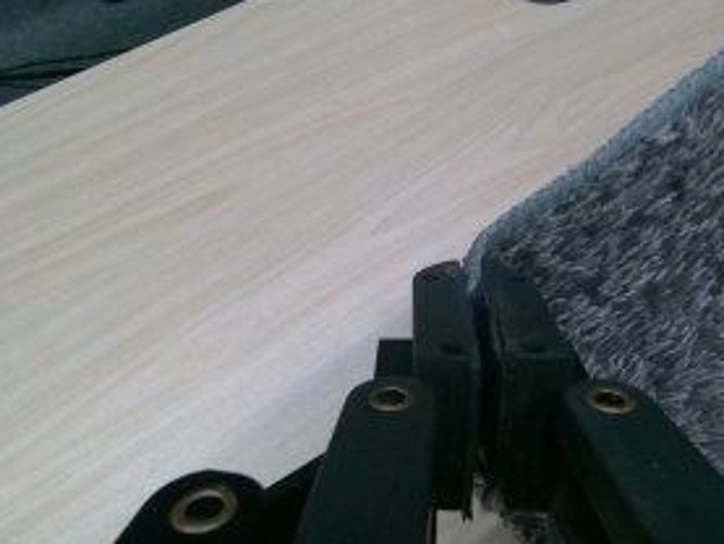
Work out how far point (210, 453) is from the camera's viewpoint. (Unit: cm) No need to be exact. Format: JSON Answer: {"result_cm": 19}
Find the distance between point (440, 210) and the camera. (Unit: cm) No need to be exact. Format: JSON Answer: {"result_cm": 23}
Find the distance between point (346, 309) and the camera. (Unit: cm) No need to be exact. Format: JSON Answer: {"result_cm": 22}
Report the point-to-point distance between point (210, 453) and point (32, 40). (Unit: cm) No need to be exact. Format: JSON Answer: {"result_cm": 151}
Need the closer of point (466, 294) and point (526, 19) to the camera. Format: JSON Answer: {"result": "point (466, 294)"}
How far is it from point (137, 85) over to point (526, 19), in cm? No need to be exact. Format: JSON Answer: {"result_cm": 20}
